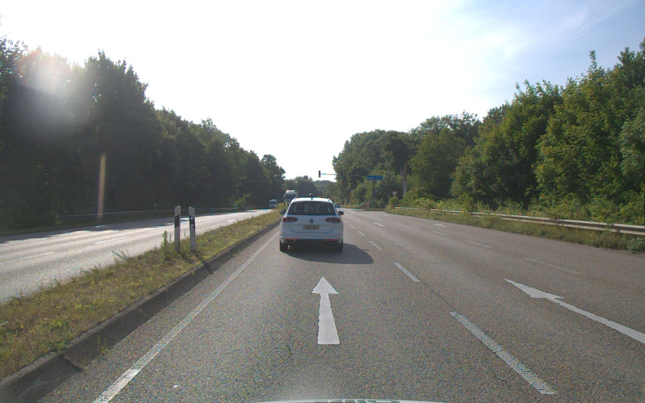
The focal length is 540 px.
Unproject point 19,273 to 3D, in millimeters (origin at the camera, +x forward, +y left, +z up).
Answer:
(10712, 6086, -1411)

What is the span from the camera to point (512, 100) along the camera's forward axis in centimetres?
3575

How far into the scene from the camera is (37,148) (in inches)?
1447

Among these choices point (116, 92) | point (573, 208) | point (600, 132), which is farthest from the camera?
point (116, 92)

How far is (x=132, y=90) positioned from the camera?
165ft

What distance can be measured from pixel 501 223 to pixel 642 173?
317 inches

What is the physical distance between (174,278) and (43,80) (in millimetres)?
34092

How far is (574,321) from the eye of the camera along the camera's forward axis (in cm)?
688

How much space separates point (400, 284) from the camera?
955 cm

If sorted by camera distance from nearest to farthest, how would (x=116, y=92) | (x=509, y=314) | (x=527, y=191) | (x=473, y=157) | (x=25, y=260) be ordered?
(x=509, y=314)
(x=25, y=260)
(x=527, y=191)
(x=473, y=157)
(x=116, y=92)

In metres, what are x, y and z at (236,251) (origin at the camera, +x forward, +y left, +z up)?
(14.49, 2.44, -1.36)

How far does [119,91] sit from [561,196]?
39.3m

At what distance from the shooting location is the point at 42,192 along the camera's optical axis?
40.1 meters

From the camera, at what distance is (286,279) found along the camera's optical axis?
10213mm

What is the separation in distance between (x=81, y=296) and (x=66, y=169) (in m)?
43.6

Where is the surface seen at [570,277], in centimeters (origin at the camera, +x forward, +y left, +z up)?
(1068, -478, -148)

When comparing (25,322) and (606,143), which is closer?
(25,322)

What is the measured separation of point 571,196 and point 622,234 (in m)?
7.55

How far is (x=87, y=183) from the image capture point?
50.6 meters

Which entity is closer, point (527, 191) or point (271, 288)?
point (271, 288)

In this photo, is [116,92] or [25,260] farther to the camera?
[116,92]

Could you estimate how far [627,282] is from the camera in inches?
404

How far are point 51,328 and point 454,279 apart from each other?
7172 mm
